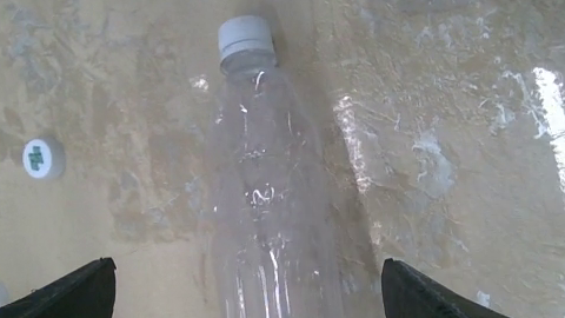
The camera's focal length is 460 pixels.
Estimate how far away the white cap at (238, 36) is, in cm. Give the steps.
True size ≈ 3.0 cm
Edge pixels: (219, 40), (271, 32)
Apparent size = √((271 - 219)² + (40 - 32)²) = 53 px
Distance from the camera = focal length × true size / apparent size = 460 × 3.0 / 53 = 26.0 cm
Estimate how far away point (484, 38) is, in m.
0.230
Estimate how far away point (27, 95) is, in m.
0.347
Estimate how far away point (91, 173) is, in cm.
32.9
